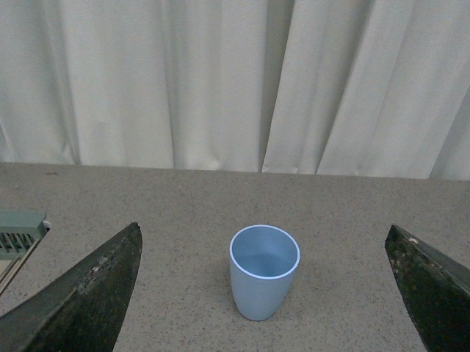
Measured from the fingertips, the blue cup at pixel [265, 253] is 29 centimetres away.
